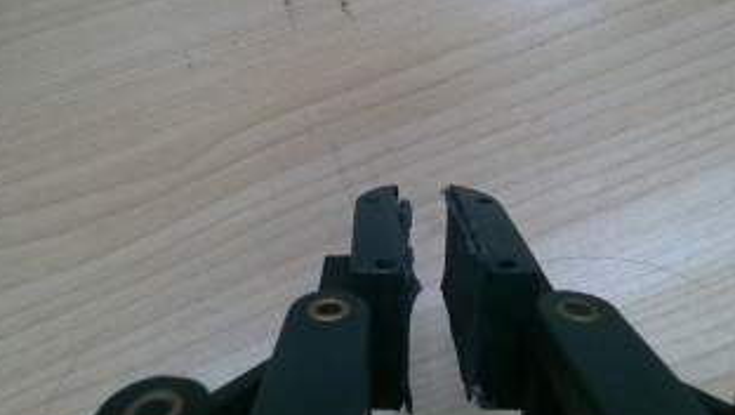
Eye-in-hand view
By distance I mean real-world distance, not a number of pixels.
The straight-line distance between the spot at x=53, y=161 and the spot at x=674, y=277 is 203mm.
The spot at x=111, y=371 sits 143mm from the camera.
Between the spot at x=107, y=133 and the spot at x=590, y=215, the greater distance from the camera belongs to the spot at x=107, y=133.
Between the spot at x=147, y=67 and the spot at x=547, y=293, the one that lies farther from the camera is the spot at x=147, y=67.
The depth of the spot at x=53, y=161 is 183mm.
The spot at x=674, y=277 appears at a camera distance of 134mm.
